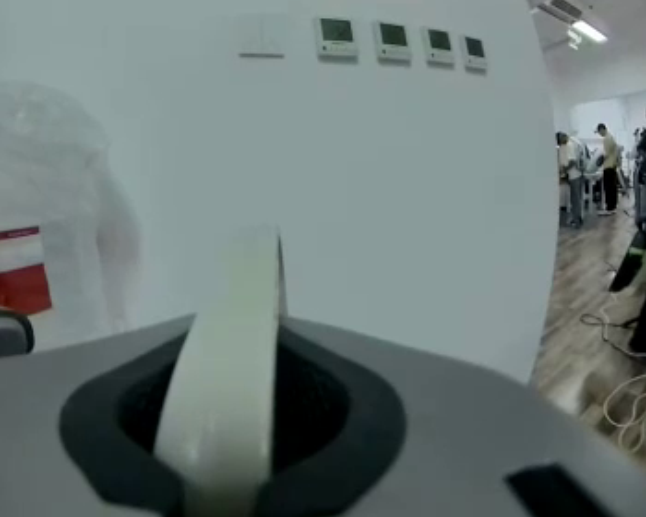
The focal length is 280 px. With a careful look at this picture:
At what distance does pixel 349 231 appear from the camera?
56.2 cm

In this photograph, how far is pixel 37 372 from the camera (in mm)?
43

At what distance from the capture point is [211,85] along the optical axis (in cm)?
38.5

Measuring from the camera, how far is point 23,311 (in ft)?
0.638

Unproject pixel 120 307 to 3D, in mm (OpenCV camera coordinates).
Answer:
(-357, 112, 435)

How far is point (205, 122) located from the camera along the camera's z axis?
1.317ft

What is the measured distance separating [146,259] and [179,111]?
0.273 meters

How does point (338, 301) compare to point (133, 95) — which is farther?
point (338, 301)

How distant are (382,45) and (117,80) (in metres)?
0.538

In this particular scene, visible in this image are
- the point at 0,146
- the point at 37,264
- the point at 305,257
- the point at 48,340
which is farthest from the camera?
the point at 305,257

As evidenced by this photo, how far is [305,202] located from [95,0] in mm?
572

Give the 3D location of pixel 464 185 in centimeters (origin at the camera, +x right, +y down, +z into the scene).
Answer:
(34.0, -15.4, 65.1)

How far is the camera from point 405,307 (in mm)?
669

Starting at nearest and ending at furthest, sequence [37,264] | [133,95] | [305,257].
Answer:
1. [37,264]
2. [133,95]
3. [305,257]

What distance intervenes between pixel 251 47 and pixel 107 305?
55.7 cm

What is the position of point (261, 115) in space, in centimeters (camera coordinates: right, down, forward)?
(-9.9, -24.8, 43.5)

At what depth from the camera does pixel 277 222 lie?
0.501 meters

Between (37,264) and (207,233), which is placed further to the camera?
(207,233)

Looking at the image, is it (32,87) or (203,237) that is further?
(203,237)

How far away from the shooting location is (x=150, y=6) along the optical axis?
0.956 ft

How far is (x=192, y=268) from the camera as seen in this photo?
1.531ft

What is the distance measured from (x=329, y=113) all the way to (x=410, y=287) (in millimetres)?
414

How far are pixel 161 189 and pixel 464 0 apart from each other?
88.3 cm
